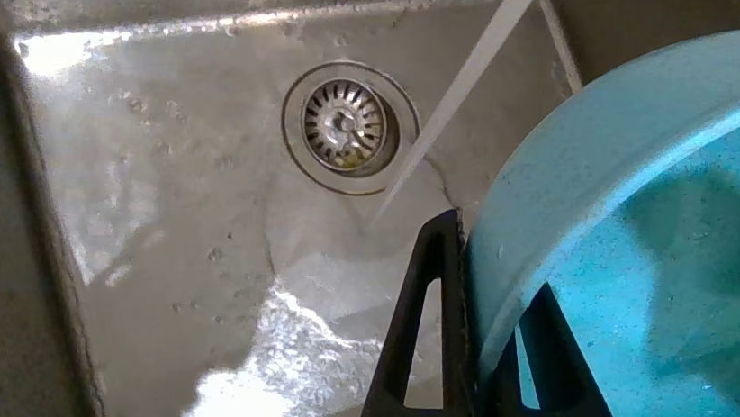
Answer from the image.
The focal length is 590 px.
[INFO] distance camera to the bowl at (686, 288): 7 in
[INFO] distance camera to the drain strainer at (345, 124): 20 in
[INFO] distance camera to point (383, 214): 19 in
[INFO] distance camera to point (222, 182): 18 in
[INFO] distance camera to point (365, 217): 19 in
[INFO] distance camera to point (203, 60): 19 in
